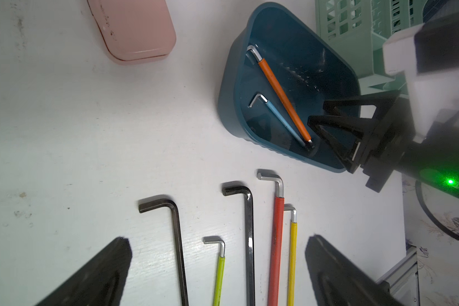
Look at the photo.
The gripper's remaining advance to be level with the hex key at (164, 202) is 10 centimeters.
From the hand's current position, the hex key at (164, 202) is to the left.
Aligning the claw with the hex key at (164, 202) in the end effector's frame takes 6 centimeters left and 7 centimeters down.
